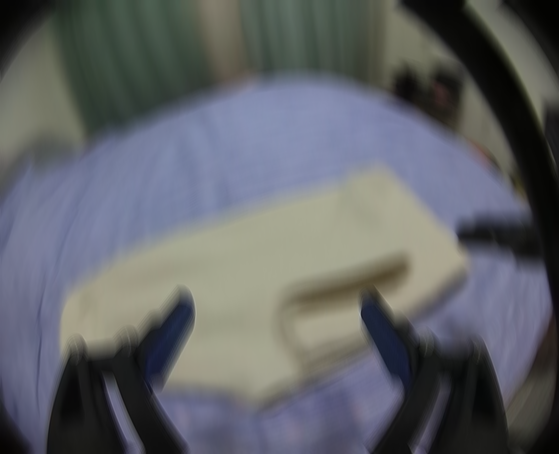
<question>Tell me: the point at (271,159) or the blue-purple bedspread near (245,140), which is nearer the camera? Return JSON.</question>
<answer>{"estimate": "point at (271,159)"}</answer>
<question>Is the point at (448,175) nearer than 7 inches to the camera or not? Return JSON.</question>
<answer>{"estimate": false}</answer>
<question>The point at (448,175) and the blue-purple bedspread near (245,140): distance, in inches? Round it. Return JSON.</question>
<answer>{"estimate_in": 21}</answer>
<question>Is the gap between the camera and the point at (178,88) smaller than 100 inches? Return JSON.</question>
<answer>{"estimate": true}</answer>
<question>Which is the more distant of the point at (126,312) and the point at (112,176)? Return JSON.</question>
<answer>{"estimate": "point at (112,176)"}</answer>
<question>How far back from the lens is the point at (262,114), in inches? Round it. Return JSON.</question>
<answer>{"estimate_in": 25}</answer>
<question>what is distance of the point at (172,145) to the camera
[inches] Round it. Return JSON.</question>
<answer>{"estimate_in": 23}</answer>
